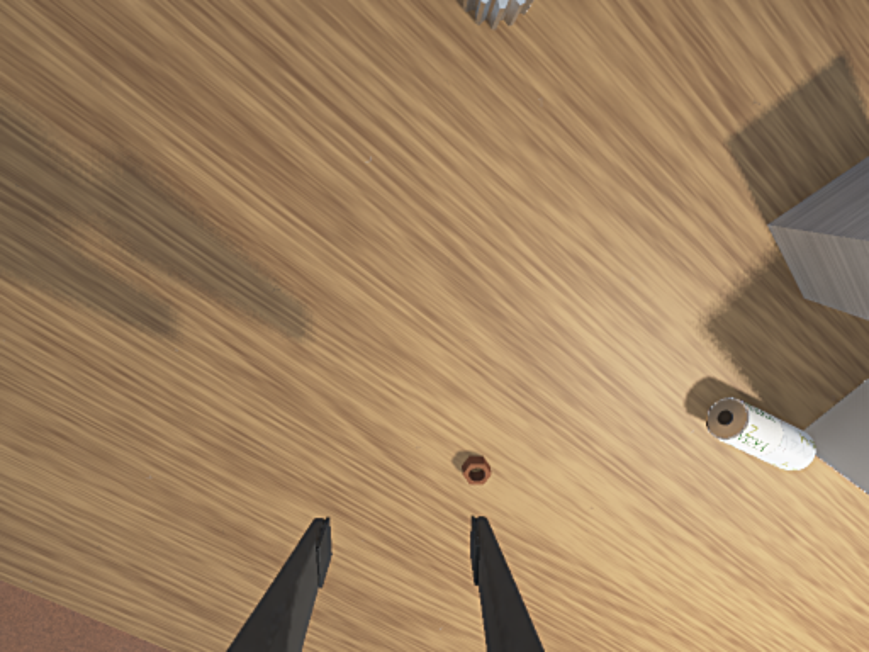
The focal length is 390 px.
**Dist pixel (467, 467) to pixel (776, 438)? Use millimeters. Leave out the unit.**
174

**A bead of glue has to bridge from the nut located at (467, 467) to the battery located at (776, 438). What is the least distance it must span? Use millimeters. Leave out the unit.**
132

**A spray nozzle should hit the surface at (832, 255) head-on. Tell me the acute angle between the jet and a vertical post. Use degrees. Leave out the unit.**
90

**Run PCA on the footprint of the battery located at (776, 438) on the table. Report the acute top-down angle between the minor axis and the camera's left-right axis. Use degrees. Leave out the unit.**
64

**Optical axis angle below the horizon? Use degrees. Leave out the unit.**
68

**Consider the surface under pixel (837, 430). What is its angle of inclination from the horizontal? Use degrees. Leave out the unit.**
90

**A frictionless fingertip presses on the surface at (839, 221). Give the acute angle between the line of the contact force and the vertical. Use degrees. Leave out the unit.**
90

